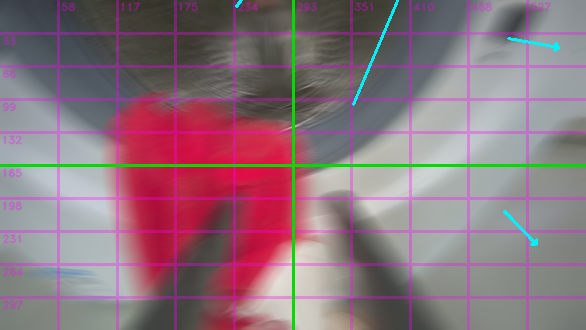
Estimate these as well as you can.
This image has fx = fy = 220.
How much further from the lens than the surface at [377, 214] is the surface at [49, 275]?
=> Roughly 5.5cm farther from the camera.
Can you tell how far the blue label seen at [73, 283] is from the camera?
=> 32.2cm, roughly.
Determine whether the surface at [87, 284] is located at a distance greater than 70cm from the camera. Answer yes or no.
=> No
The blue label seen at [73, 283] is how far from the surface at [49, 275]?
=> Straight line: 3.3cm.
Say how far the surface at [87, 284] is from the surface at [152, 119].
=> approx 32.2cm
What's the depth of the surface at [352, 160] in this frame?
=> About 22.6cm.
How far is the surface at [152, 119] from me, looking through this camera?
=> Somewhere near 18.5cm.
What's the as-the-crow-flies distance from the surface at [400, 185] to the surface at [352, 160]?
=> Looks like 6.0cm.
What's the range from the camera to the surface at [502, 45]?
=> 14.1cm.
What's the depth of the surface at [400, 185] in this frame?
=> Its depth is about 23.5cm.
